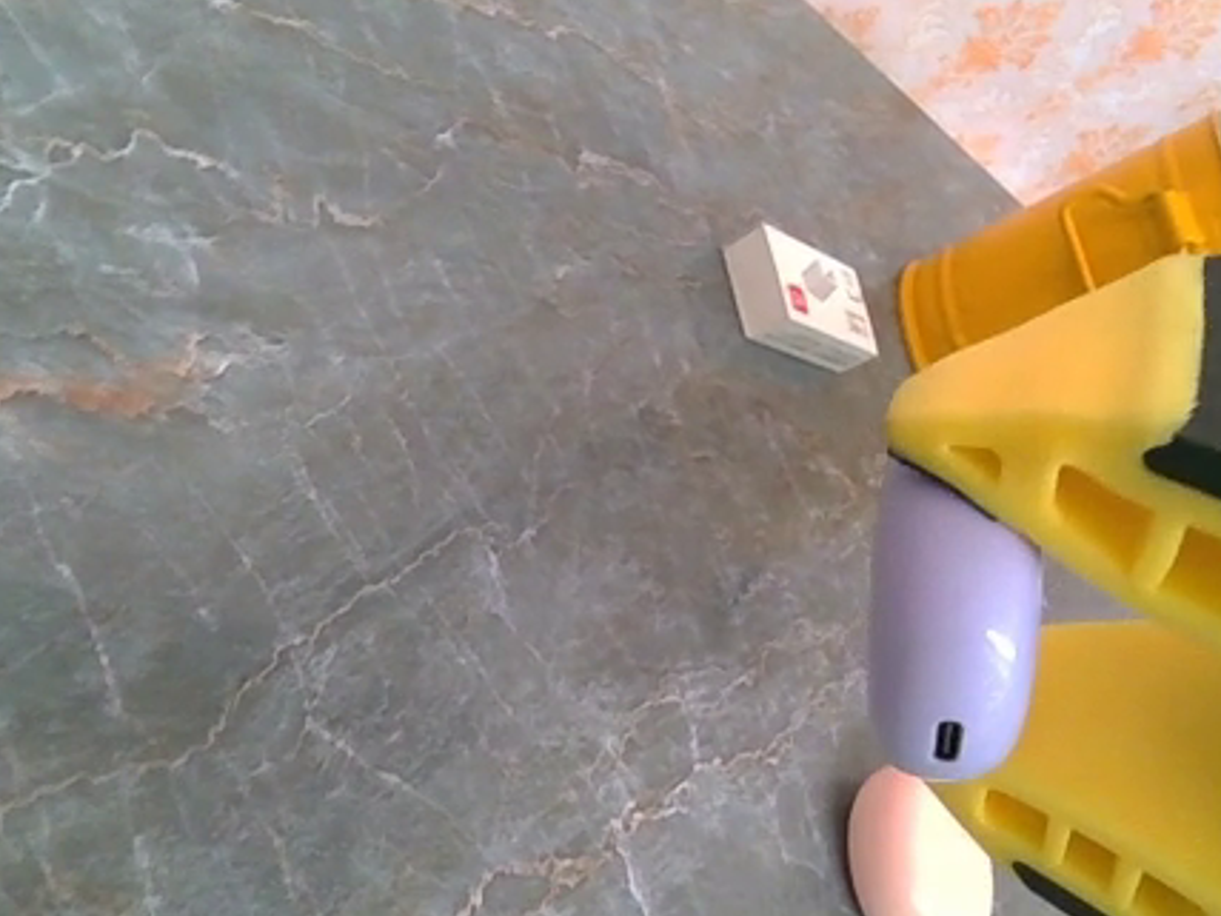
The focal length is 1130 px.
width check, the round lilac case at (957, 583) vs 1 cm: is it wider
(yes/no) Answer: yes
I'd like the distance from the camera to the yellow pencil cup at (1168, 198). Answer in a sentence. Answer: The camera is separated from the yellow pencil cup at (1168, 198) by 34.8 cm.
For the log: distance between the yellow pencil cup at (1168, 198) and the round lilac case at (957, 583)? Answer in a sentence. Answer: The estimated distance from the round lilac case at (957, 583) to the yellow pencil cup at (1168, 198) is 28.0 cm.
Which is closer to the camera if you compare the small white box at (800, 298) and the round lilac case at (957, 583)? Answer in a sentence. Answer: Of the round lilac case at (957, 583) and the small white box at (800, 298), the one nearer the lens is the round lilac case.
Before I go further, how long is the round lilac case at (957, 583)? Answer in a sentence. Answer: Measured along its longest side, the round lilac case at (957, 583) is about 3.7 cm.
